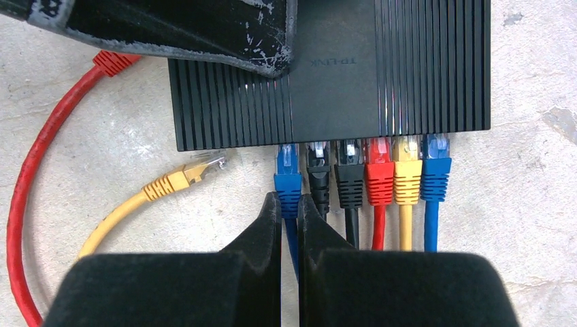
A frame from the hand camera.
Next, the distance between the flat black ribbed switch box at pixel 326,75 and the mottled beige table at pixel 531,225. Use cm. ~14.6 centimetres
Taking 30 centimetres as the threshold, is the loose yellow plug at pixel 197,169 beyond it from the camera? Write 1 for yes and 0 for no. 0
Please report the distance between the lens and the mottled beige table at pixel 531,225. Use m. ~0.166 metres
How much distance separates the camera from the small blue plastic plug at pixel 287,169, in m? ~0.138 metres
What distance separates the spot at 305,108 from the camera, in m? ~0.128 metres
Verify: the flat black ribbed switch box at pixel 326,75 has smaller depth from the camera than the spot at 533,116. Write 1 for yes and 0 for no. 1
